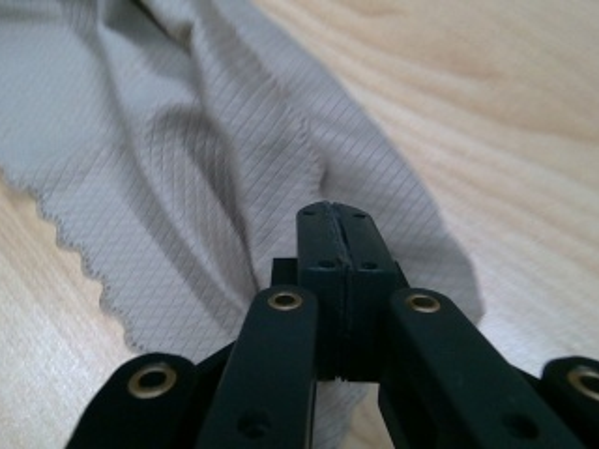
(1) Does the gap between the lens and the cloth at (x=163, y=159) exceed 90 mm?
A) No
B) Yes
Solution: B) Yes
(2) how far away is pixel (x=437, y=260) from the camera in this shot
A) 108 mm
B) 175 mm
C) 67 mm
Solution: A) 108 mm
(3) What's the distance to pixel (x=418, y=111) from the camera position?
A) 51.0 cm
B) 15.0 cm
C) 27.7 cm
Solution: B) 15.0 cm
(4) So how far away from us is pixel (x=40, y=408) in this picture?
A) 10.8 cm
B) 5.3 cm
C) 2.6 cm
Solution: A) 10.8 cm
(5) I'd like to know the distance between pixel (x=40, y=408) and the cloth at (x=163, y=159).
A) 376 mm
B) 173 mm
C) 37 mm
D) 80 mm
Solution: D) 80 mm
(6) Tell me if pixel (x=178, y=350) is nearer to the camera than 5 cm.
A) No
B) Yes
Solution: A) No
